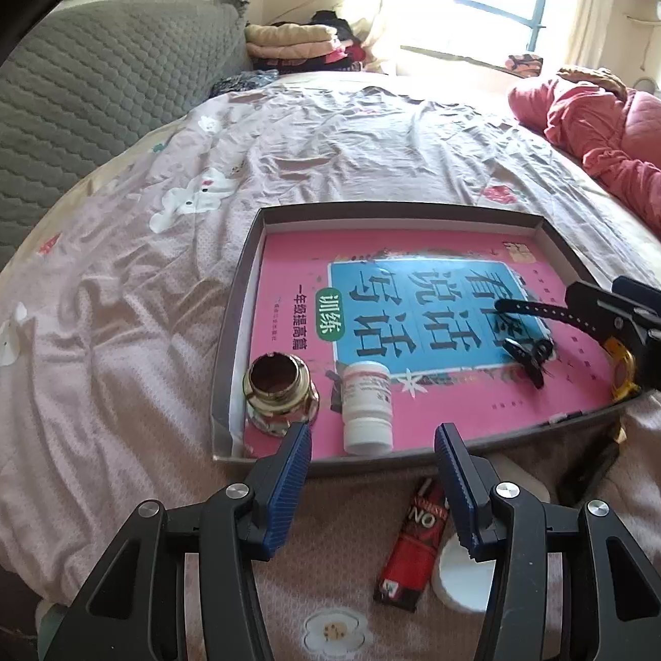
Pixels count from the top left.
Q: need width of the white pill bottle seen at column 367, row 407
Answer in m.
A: Close to 0.026 m.
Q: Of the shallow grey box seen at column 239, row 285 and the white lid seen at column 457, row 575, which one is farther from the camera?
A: The shallow grey box is further away.
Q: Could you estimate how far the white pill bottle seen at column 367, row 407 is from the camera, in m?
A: Approximately 0.157 m.
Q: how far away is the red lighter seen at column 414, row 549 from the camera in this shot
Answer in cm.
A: It's roughly 13.7 cm from the lens.
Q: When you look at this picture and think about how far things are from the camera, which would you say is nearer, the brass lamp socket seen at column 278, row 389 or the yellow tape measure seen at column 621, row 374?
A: The brass lamp socket is closer to the camera.
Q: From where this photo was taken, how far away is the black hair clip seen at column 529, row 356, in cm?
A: The black hair clip seen at column 529, row 356 sits about 19.9 cm away.
